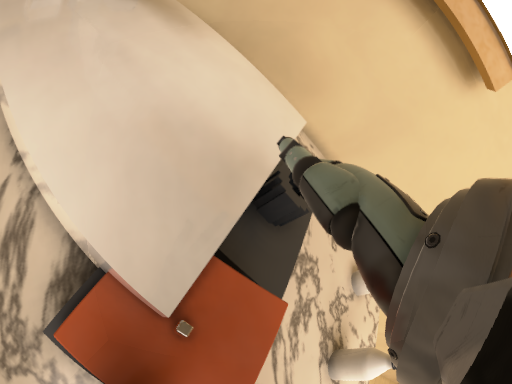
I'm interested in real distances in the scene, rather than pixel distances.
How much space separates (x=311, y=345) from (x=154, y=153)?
1.214 ft

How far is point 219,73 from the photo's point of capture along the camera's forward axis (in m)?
0.30

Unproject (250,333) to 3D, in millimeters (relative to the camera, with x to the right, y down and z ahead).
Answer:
(-4, 112, 148)

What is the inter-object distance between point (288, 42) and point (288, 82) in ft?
0.41

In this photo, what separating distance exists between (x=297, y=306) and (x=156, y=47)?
1.483 feet

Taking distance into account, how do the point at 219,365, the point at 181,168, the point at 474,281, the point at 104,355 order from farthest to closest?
the point at 181,168 → the point at 219,365 → the point at 104,355 → the point at 474,281

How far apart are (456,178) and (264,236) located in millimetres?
701

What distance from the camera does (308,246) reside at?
41.6 cm

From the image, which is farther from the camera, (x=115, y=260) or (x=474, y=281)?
(x=115, y=260)

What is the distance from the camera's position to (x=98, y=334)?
0.320ft

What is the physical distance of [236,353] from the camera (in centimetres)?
13.3

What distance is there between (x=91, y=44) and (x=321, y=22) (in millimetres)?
558

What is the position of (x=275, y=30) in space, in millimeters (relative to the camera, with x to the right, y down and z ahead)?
(57, -472, 516)

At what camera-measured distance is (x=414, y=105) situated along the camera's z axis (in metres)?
0.47

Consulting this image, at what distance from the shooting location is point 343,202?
0.08m

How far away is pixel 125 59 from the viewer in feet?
0.62

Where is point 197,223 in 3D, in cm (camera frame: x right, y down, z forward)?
(-4.7, 2.5, 16.9)

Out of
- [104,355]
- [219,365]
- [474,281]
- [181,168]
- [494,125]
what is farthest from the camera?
[494,125]

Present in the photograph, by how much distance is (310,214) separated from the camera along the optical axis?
0.38 metres

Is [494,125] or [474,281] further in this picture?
[494,125]

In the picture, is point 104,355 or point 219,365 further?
point 219,365

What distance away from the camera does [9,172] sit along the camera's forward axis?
13.1cm

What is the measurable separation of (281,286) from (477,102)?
73.2 centimetres
